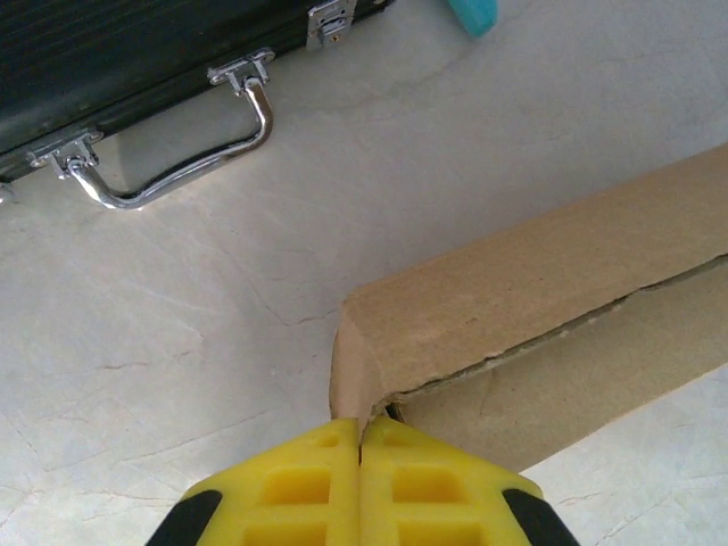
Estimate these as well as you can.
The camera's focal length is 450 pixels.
Operator: how far the surface at (158, 340) from the surface at (120, 470)
(Unit: mm) Number only.
Robot: 77
Operator: ok so the surface at (484, 481) and the surface at (158, 340), which one is further away from the camera in this shot
Robot: surface at (158, 340)
Operator: the camera and the surface at (339, 73) more than 130 millimetres apart? Return a boolean.
Robot: True
